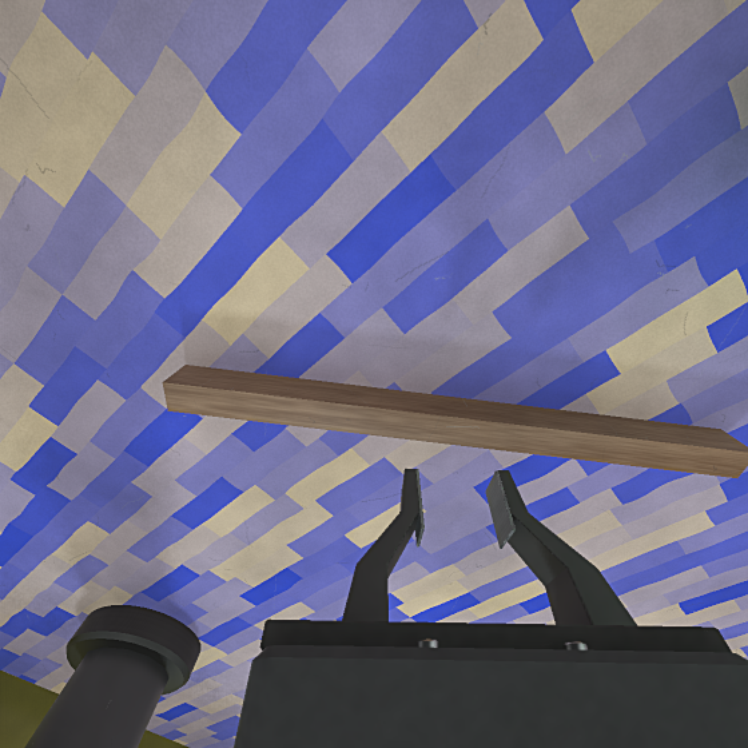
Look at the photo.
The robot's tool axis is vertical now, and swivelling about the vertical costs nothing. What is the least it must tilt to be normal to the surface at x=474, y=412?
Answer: 90°
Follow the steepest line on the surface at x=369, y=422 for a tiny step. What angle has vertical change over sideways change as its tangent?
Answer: 0°
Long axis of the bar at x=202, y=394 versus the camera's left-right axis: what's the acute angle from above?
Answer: 7°
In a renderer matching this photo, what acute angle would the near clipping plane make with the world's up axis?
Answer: 63°
